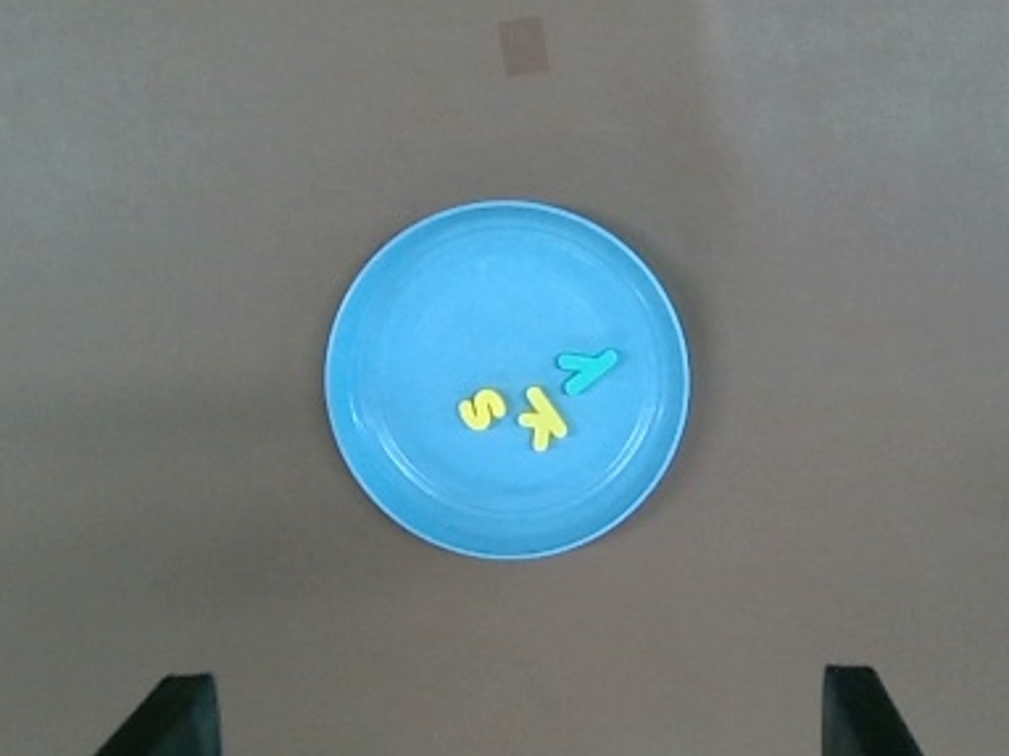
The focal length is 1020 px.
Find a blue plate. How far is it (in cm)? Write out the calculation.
Location: (515, 304)
Opposite edges: (379, 252), (634, 508)
Apparent size = √((634 - 379)² + (508 - 252)²) = 361 px
Actual size ≈ 19.7 cm
Depth = focal length × actual size / apparent size = 1020 × 19.7 / 361 = 55.7 cm
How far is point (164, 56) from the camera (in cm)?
56.2
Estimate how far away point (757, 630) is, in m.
0.592
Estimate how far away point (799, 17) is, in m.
0.558
